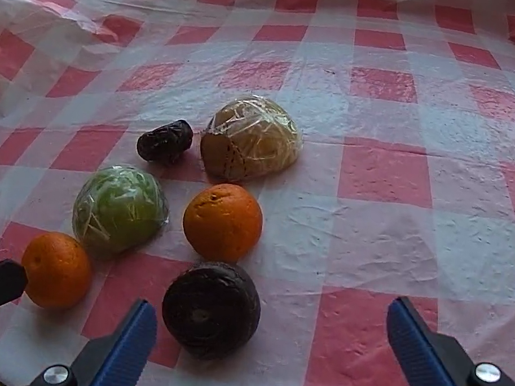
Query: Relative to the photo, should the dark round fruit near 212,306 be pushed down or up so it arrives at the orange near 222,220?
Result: up
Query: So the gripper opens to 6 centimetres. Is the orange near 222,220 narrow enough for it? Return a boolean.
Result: true
